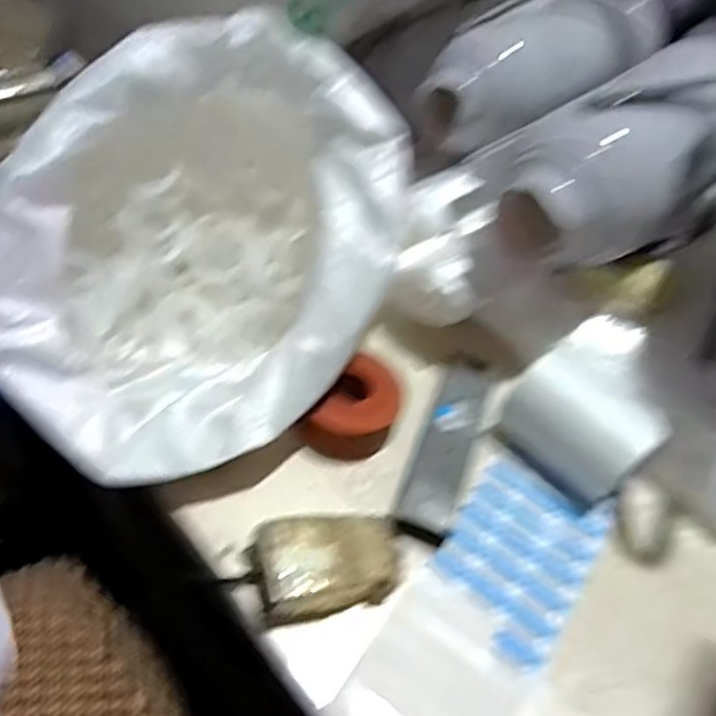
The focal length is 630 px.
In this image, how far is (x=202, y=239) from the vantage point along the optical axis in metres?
0.626

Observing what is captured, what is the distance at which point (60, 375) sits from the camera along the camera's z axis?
1.608ft

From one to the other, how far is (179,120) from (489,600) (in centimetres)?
49.3

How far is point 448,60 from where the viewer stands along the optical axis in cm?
74.2

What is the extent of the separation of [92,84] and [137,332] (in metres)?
0.228

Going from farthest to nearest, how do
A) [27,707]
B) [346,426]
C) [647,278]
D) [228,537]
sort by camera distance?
[647,278] > [346,426] > [228,537] > [27,707]

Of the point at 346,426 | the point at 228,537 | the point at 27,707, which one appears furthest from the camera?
the point at 346,426

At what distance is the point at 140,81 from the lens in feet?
1.649

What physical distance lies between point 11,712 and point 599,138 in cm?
64.4

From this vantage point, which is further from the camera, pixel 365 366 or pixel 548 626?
pixel 365 366

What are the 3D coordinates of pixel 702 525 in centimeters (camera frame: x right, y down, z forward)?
(29.3, 14.7, 59.8)

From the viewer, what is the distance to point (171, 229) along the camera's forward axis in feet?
1.987

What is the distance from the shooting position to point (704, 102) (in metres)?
0.577

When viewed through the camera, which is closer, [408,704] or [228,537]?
[408,704]

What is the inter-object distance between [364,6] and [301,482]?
59.9 cm

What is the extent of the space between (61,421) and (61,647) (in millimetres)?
167

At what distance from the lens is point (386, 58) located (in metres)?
0.880

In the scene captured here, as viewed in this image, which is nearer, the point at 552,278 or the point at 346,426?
the point at 346,426

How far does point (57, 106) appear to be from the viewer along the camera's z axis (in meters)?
0.481

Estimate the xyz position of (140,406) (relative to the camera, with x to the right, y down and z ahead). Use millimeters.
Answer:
(-187, 42, 518)

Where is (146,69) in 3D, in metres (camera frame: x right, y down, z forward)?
(-0.175, -0.236, 0.503)

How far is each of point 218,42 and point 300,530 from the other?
406 millimetres

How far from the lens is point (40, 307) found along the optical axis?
49.6 centimetres
